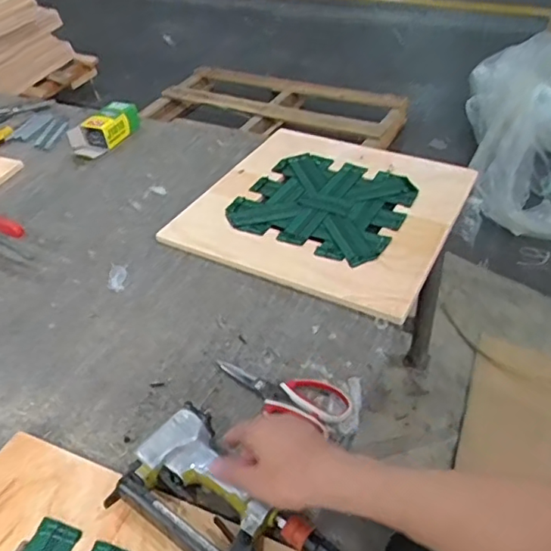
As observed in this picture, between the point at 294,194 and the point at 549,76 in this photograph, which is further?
the point at 549,76

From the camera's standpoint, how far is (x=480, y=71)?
2.225 metres

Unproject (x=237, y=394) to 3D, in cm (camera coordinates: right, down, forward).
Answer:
(-4.9, 15.2, 73.3)

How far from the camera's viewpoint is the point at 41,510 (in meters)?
0.622

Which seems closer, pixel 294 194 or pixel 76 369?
pixel 76 369

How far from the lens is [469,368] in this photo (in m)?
1.365

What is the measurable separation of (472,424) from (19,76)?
2182 mm

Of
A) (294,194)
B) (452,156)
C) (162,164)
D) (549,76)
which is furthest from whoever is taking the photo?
(452,156)

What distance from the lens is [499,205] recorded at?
1.723m

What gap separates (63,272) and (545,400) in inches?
40.81

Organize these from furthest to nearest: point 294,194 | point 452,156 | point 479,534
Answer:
point 452,156, point 294,194, point 479,534

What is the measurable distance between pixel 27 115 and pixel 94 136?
0.262 metres

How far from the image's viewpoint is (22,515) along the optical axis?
622 mm

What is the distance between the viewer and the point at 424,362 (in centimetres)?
135.9

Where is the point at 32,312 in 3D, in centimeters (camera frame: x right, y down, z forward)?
(-37.0, 5.6, 87.6)

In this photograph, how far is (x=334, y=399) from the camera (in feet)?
2.336

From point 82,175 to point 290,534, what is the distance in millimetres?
838

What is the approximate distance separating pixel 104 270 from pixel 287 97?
1614 mm

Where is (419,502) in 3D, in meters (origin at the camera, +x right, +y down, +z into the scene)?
(0.121, 0.191, 0.483)

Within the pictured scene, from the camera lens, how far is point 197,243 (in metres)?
0.946

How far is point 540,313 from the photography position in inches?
56.50

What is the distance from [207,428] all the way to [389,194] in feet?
1.796

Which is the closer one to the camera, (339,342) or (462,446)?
(339,342)
